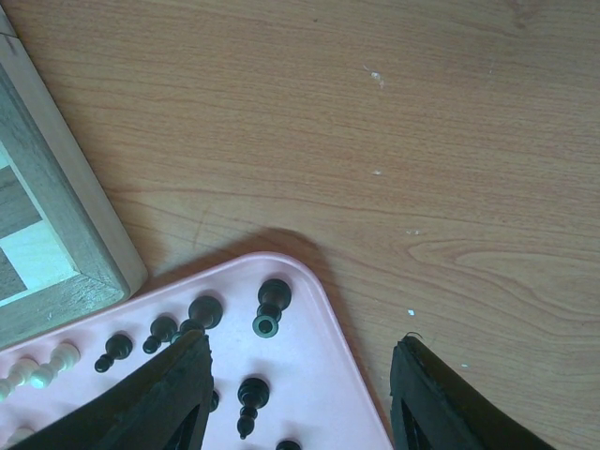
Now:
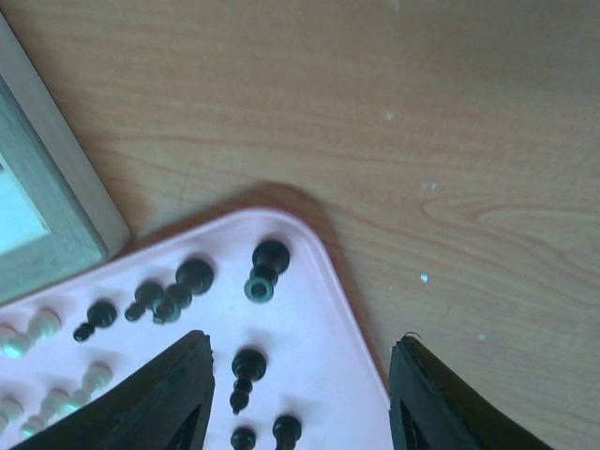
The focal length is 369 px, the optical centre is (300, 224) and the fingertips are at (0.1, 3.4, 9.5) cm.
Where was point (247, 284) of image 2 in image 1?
[254, 321]
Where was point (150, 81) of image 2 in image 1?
[170, 142]
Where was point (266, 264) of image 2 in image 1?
[271, 301]
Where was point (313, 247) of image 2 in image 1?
[312, 285]
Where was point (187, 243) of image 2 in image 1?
[199, 282]
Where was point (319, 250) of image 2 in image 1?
[317, 289]
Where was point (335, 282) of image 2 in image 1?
[331, 317]
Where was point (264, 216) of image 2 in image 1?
[269, 258]
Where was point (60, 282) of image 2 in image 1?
[84, 318]
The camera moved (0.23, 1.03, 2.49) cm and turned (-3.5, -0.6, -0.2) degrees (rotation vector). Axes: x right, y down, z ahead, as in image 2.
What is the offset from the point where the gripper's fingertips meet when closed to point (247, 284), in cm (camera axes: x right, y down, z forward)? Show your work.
In image 1: (254, 321)
Lens distortion: small
Without the rotation = (254, 321) rotated by (3.5, 0.6, 0.2) degrees = (258, 297)
Parallax in y = 297 - 284 = 13 px
Pixels from centre = 297 - 224 = 73 px
Depth = (focal length * move down - pixels from centre * move ahead) / parallax = (369 * 1.03 - 73 * 2.49) / 13 = (380.07 - 181.77) / 13 = 198.3 / 13 = 15.3 cm
Right of the camera = (x - centre x) * depth / focal length = (247 - 300) * 15.3 / 369 = -2.2 cm
Down from the camera = (y - centre y) * depth / focal length = (284 - 224) * 15.3 / 369 = 2.5 cm
Offset = (right, down, depth) - fingertips = (-2.2, 2.5, 15.3) - (0.1, 3.4, 9.5) = (-2.3, -0.9, 5.8) cm
Would closing now pinch that exact spot? no
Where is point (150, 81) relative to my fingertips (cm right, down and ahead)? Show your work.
In image 1: (170, 142)
Lens distortion: small
Without the rotation = (170, 142) rotated by (3.5, 0.6, 0.2) degrees = (173, 118)
Parallax in y = 118 - 81 = 37 px
Pixels from centre = 118 - 224 = -106 px
Depth = (focal length * move down - pixels from centre * move ahead) / parallax = (369 * 1.03 - (-106) * 2.49) / 37 = (380.07 - (-263.94)) / 37 = 644.01 / 37 = 17.4 cm
Right of the camera = (x - centre x) * depth / focal length = (150 - 300) * 17.4 / 369 = -7.1 cm
Down from the camera = (y - centre y) * depth / focal length = (81 - 224) * 17.4 / 369 = -6.7 cm
Offset = (right, down, depth) - fingertips = (-7.1, -6.7, 17.4) - (0.1, 3.4, 9.5) = (-7.2, -10.1, 7.9) cm
Would closing now pinch that exact spot? no
